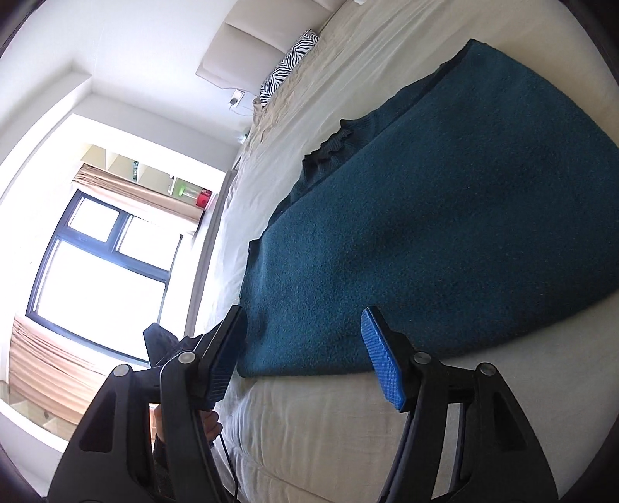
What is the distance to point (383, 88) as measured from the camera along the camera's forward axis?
253mm

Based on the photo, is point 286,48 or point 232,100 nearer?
point 286,48

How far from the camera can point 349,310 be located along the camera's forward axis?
0.18 metres

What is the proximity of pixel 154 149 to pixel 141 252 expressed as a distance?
3.529 feet

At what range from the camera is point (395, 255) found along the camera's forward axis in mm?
155

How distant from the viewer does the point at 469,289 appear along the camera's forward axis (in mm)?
108

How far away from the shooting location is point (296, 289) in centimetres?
25.4

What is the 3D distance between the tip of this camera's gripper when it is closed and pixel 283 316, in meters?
0.14

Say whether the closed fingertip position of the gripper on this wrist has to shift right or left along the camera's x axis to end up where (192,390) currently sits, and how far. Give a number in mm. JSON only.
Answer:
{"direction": "left", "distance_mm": 38}

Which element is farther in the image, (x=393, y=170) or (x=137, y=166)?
(x=137, y=166)

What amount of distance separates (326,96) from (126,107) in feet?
7.70

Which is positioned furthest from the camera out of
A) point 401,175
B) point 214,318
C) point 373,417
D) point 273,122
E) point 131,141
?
point 131,141

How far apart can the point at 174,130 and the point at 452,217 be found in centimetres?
237.9

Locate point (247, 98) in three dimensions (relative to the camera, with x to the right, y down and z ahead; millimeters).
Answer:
(-481, -1256, 1676)

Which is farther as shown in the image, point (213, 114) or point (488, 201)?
point (213, 114)

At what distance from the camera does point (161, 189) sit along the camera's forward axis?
7.182 ft

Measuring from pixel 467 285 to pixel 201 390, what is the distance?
134mm

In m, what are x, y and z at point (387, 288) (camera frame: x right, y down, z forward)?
(0.055, 0.025, 0.154)

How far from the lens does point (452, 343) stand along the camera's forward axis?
106 millimetres

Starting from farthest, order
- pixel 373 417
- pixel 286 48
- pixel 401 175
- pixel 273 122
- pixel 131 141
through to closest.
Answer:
pixel 131 141 → pixel 286 48 → pixel 273 122 → pixel 401 175 → pixel 373 417

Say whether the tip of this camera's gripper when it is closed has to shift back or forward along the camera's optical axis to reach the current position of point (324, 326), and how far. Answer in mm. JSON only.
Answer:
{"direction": "forward", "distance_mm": 66}

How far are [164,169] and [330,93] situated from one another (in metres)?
2.08

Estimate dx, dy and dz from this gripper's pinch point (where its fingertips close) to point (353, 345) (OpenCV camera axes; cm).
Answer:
(3.4, 3.3, 3.4)

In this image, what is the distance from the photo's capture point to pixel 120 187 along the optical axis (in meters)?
1.94

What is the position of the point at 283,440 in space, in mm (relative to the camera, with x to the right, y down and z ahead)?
(-22, 194, 189)

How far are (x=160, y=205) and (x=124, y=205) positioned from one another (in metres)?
0.45

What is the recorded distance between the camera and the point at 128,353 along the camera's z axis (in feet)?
5.33
